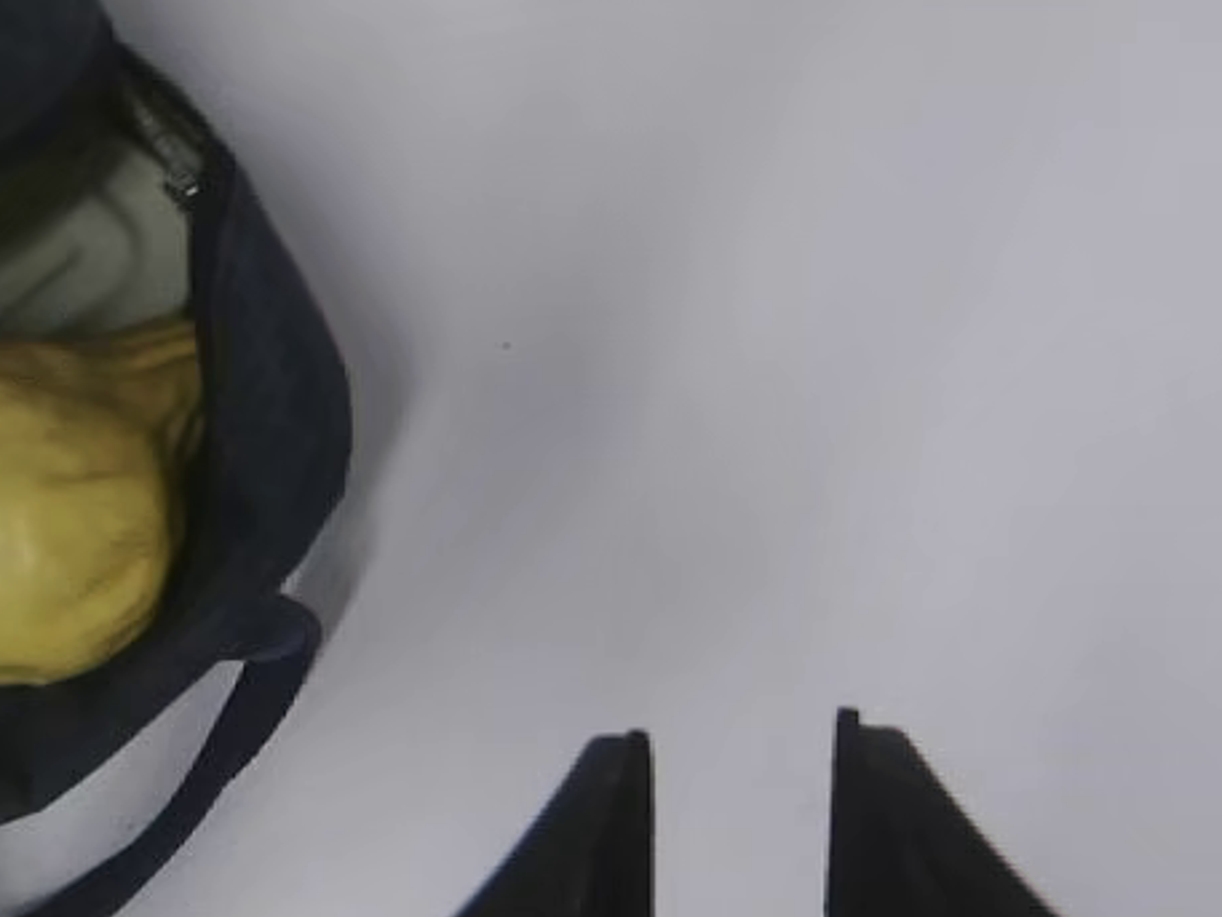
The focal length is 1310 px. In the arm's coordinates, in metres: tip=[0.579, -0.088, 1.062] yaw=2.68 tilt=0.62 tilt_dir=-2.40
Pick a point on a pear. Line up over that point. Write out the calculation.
Pear: at (17, 506)
Spot straight below the gripper: (492, 774)
Offset right in the image ≈ -0.097 m
Offset up in the image ≈ 0.052 m
Image right, in the arm's axes = (cos(yaw), sin(yaw)) = (cos(2.68), sin(2.68)) = (-0.895, 0.445)
Image up, in the arm's axes = (-sin(yaw), cos(yaw)) = (-0.445, -0.895)
Move = offset right · image right + offset up · image up = -0.097 · (-0.895, 0.445) + 0.052 · (-0.445, -0.895) = (0.064, -0.090) m
New position = tip + move = (0.579, -0.088) + (0.064, -0.090) = (0.643, -0.178) m
Length of the move = √(0.064² + (-0.090)²) = 0.110 m
Lined up before moving (within 0.02 m)? 0.110 ≥ 0.02, so no
